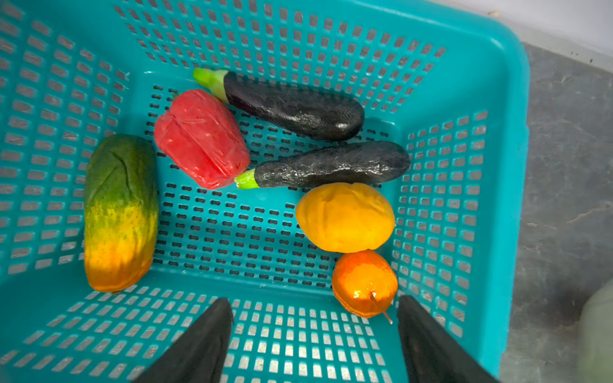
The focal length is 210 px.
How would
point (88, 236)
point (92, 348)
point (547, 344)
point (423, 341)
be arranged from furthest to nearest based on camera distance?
1. point (547, 344)
2. point (88, 236)
3. point (92, 348)
4. point (423, 341)

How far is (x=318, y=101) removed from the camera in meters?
0.194

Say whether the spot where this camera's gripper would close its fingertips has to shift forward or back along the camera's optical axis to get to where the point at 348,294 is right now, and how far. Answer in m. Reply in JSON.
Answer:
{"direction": "forward", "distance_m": 0.099}

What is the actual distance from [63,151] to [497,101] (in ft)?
1.083

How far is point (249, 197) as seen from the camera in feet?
0.742

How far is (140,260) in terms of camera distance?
0.187m

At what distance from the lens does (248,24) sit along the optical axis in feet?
0.521

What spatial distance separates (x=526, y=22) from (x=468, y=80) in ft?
0.739

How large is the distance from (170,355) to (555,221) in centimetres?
39.2

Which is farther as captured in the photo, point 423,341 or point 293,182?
point 293,182

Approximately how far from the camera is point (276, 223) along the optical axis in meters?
0.228

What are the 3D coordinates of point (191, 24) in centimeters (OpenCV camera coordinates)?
(-9.5, -12.2, 17.1)

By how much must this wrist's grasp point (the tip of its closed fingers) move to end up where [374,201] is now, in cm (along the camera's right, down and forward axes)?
(5.3, -4.1, 8.3)

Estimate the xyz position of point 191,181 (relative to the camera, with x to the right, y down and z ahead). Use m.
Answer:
(-0.122, -0.007, 0.222)

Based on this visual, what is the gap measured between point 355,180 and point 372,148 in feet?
0.103

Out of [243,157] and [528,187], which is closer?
[243,157]

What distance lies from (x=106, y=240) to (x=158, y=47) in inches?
6.29

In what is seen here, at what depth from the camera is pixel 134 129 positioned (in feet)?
0.714

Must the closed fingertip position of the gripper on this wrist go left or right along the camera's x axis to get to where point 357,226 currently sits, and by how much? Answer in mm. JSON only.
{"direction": "right", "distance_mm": 38}

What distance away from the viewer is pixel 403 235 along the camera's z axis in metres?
0.214

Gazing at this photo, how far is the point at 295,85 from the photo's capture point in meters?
0.209

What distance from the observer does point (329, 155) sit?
20.4 centimetres

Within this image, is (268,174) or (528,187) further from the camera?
(528,187)

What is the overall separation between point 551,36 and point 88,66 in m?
0.512

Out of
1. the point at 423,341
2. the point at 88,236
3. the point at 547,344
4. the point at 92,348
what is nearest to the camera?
the point at 423,341

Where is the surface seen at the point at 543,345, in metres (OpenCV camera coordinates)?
(0.275, 0.174, 0.254)

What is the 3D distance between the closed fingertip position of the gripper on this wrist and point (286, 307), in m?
0.132
